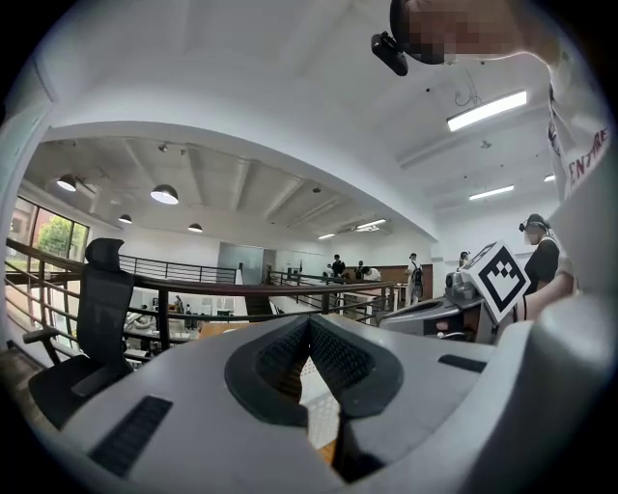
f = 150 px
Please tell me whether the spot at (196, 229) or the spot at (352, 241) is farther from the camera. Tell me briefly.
The spot at (352, 241) lies farther out.
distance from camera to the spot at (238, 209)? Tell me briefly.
5.89 m from the camera.
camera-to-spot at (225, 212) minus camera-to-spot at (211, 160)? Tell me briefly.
Roughly 2.69 m farther from the camera.
